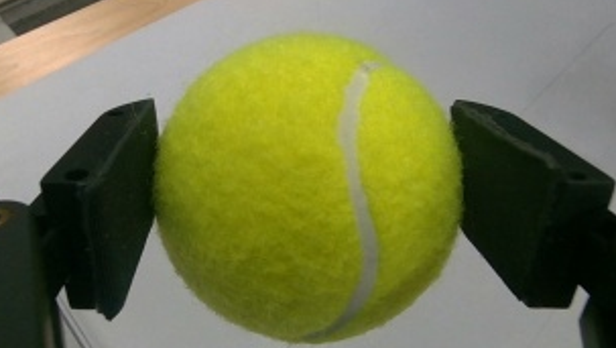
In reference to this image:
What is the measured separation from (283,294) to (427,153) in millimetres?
40

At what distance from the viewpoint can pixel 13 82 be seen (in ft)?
1.254

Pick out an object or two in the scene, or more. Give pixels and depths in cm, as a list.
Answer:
- yellow-green felt tennis ball (305,186): 8.1 cm

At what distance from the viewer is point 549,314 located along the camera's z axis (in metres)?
0.268

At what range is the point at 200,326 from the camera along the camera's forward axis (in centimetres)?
24.2

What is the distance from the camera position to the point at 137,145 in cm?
9.2

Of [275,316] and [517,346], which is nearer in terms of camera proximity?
[275,316]

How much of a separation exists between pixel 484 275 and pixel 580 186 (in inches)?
8.60

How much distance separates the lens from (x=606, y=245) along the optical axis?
7.8cm

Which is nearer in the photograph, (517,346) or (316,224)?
(316,224)

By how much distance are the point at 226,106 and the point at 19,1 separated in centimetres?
198.0

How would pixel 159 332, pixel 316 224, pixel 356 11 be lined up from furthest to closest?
pixel 356 11
pixel 159 332
pixel 316 224

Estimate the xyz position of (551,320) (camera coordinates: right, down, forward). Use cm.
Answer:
(14.0, 8.5, 26.6)

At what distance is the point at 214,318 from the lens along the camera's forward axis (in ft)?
0.805

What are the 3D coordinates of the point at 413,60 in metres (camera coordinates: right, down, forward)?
(0.093, -0.101, 0.399)

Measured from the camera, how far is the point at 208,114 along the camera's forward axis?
3.51 inches

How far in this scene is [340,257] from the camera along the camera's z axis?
0.083 m

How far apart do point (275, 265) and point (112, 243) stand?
3.1 centimetres
